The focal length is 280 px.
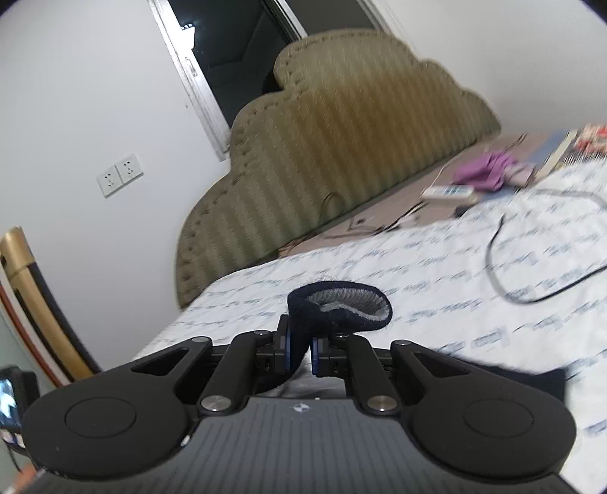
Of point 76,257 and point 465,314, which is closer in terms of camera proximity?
point 465,314

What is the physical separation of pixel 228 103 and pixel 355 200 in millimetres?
672

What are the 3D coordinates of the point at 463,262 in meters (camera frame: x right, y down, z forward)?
(0.248, 0.013, 0.377)

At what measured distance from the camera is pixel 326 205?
108.1 cm

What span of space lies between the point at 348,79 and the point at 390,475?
1.302 m

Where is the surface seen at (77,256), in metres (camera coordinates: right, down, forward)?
(-0.839, 0.008, 0.818)

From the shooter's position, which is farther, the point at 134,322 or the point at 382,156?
the point at 382,156

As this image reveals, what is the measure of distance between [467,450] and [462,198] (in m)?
0.792

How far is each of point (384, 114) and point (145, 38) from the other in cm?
111.7

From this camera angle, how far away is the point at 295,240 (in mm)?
1062

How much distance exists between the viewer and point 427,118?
1217mm

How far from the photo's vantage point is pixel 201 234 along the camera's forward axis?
3.095 feet

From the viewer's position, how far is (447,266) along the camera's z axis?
38.9 cm

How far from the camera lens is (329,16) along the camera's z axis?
3.451 feet

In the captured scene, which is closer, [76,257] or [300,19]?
[76,257]

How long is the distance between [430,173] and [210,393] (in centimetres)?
139.0

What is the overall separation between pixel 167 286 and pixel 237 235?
1.069 ft

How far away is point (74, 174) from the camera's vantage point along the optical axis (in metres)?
0.782

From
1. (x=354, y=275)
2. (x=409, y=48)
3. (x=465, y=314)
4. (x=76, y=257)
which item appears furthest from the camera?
(x=409, y=48)

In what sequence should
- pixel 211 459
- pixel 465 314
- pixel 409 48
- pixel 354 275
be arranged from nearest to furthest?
pixel 211 459 → pixel 465 314 → pixel 354 275 → pixel 409 48

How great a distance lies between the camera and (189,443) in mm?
42

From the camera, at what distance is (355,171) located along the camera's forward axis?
1107 millimetres

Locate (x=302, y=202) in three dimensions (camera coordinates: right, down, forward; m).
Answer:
(0.010, -0.192, 1.048)
